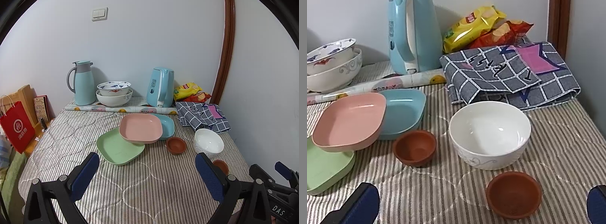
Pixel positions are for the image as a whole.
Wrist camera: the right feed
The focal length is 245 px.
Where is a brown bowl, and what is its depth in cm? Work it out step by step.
Pixel: (513, 194)
Edge pixels: (485, 195), (541, 195)
Size in the image = 541 - 485 = 56 px
Actual size ≈ 7.3 cm
Depth = focal length · actual size / size in the image = 245 · 7.3 / 56 = 31.9 cm
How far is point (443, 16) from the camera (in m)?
0.67
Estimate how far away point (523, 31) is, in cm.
59.2
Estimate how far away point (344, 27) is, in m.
0.61
